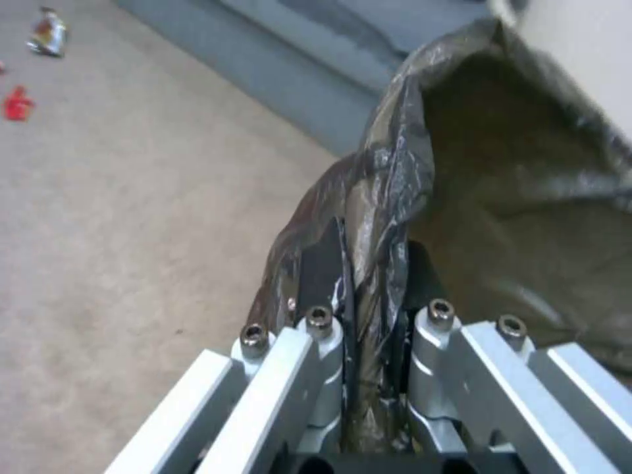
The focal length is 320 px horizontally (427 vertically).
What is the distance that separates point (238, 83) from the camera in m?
0.998

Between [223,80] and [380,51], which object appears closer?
[380,51]

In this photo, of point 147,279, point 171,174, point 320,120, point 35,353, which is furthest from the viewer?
point 320,120

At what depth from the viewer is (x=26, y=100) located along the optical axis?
0.814m

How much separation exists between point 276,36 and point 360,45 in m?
0.253

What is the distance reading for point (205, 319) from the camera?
1.817ft

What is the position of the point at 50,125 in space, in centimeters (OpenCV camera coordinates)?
(-65.1, -21.8, 78.0)

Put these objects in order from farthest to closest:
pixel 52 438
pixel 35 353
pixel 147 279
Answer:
pixel 147 279, pixel 35 353, pixel 52 438

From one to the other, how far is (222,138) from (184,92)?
0.711 ft

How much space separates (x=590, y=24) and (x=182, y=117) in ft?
4.213

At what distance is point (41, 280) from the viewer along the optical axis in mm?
543

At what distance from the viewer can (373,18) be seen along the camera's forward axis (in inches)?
26.54

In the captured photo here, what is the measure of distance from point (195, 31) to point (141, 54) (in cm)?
19.8

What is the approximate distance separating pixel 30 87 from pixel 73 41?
0.255m

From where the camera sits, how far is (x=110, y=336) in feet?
1.662

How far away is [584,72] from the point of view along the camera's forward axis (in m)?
1.091

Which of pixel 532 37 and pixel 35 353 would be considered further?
pixel 532 37

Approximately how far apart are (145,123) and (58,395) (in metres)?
0.565

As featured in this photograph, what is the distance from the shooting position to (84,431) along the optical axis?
0.428m

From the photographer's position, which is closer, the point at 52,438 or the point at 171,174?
the point at 52,438

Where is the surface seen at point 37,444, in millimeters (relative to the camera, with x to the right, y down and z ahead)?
(-357, 190, 411)

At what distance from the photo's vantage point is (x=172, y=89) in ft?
3.143

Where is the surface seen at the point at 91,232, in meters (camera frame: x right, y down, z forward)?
(-0.434, -0.018, 0.619)
